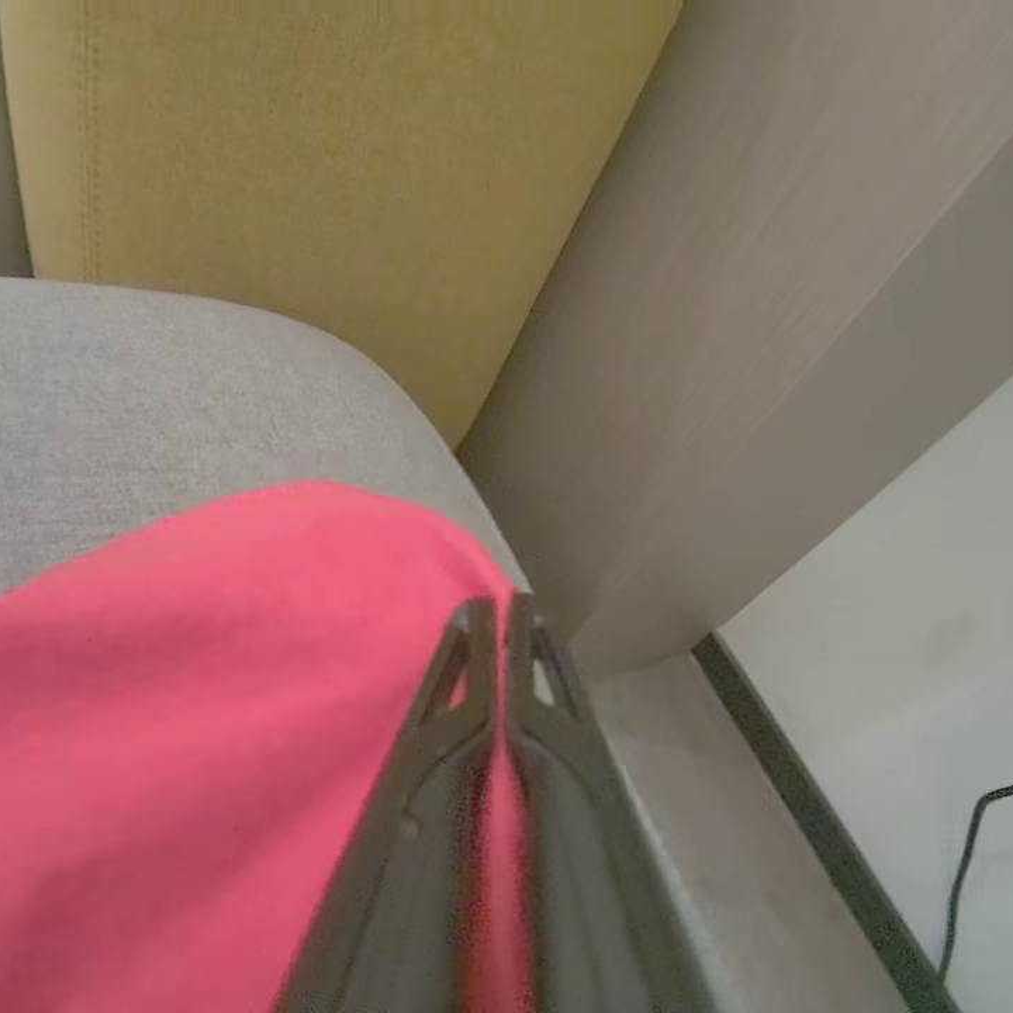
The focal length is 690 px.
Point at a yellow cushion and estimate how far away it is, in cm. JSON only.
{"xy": [325, 166], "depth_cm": 33.9}
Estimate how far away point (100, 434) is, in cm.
22.0
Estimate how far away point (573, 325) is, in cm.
50.5
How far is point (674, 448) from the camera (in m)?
0.46
